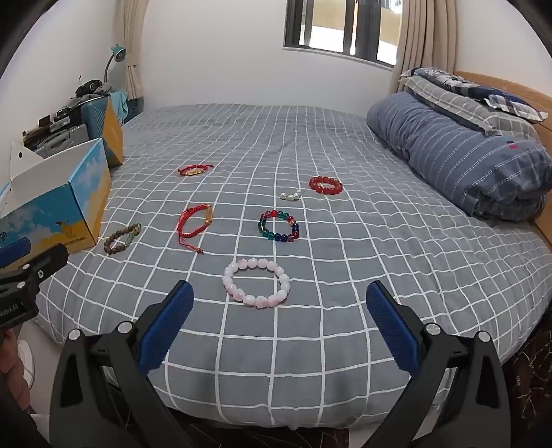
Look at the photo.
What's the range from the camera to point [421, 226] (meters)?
0.342
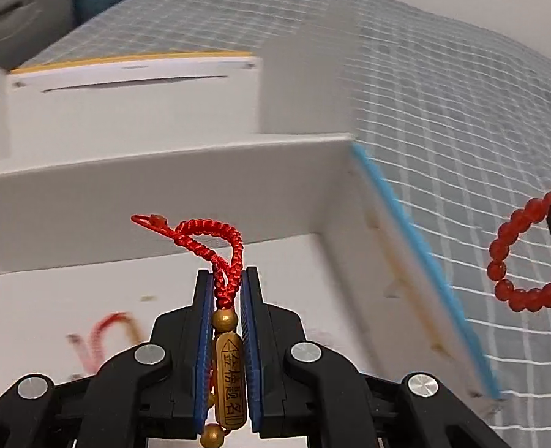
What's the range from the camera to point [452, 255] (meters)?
0.401
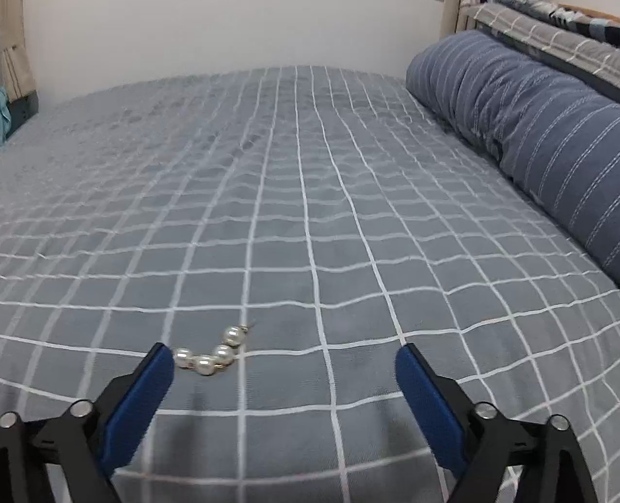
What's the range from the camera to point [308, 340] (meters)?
0.176
